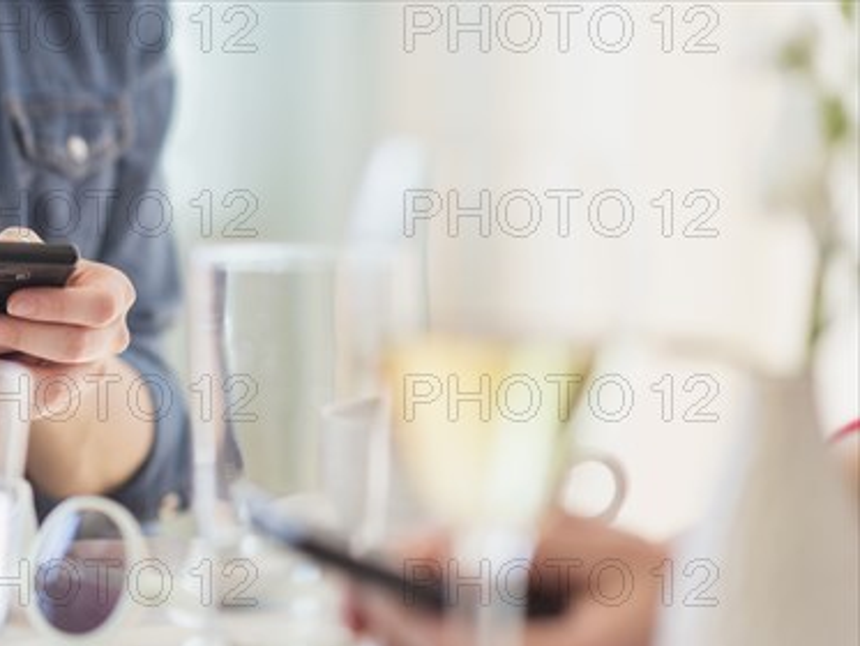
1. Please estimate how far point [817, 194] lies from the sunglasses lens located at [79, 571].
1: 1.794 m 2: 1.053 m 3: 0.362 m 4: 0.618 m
3
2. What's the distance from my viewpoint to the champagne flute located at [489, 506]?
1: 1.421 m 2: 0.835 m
2
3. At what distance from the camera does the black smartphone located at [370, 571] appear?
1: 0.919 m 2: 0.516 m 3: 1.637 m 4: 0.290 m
1
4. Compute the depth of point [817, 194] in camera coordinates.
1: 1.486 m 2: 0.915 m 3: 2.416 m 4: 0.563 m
2
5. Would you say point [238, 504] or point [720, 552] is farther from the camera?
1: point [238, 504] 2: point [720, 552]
1
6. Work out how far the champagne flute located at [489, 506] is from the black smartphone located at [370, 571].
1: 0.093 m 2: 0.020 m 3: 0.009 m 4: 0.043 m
1
